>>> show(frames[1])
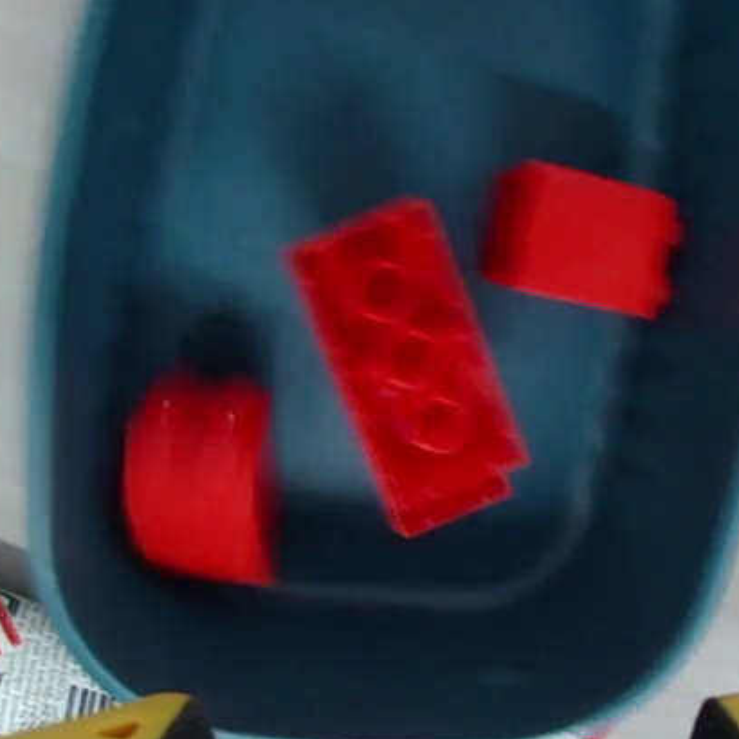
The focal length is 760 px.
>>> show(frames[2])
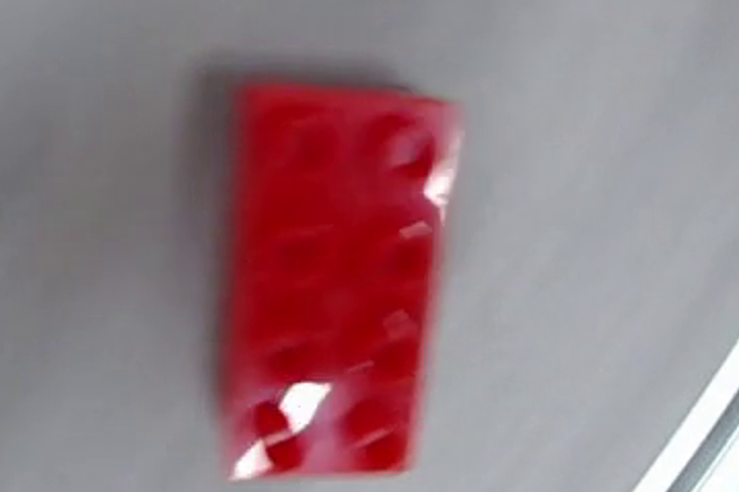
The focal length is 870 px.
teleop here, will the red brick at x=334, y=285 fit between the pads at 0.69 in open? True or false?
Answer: False
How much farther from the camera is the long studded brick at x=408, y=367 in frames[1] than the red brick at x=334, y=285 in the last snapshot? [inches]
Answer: 1.8 in
